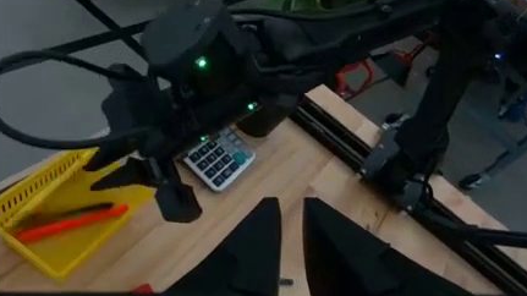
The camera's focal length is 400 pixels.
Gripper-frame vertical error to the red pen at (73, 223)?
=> Down 7.5 inches.
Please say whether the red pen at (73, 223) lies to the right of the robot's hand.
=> No.
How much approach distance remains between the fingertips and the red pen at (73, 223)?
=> Around 12.7 inches.
